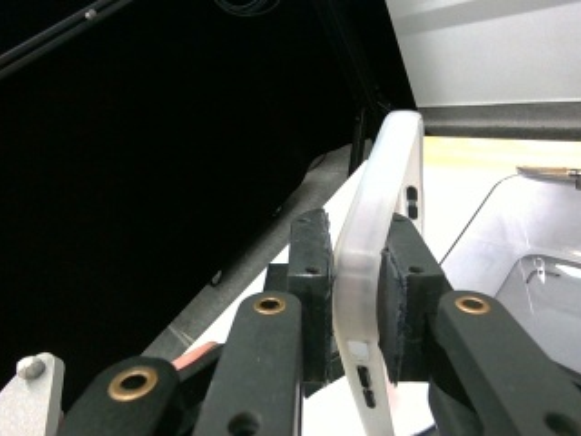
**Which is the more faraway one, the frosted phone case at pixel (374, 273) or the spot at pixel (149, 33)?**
Looking at the frosted phone case at pixel (374, 273) and the spot at pixel (149, 33), the one further back is the spot at pixel (149, 33).

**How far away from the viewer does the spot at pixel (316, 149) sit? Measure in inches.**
Measured from the camera, the spot at pixel (316, 149) is 59.6 inches away.

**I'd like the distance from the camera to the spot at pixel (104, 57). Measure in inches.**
Seen from the camera, the spot at pixel (104, 57) lies at a depth of 40.1 inches.

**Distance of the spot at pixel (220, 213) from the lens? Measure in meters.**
The distance between the lens and the spot at pixel (220, 213) is 1.326 meters.

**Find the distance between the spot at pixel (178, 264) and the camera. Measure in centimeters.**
The camera sees the spot at pixel (178, 264) at a depth of 127.8 centimeters.

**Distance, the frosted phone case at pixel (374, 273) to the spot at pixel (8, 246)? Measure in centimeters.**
The actual distance between the frosted phone case at pixel (374, 273) and the spot at pixel (8, 246) is close to 114.3 centimeters.

